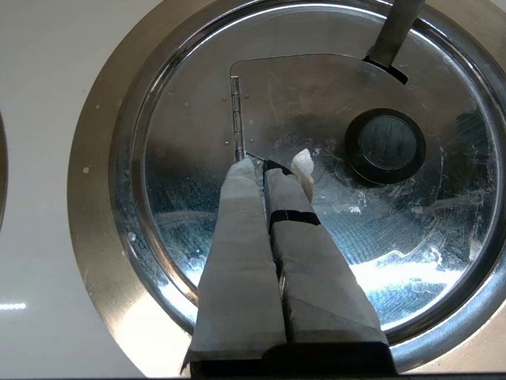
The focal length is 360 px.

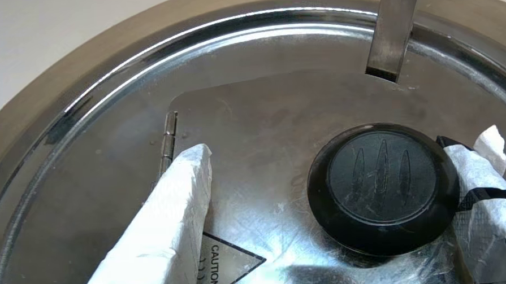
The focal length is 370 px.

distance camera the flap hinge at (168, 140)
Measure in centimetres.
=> roughly 14.8 cm
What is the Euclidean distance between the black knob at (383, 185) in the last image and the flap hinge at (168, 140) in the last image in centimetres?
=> roughly 9.2 cm
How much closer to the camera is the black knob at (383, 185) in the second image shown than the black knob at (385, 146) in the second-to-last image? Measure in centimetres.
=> 9.1 cm
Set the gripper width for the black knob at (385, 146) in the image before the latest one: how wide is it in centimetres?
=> roughly 4.1 cm
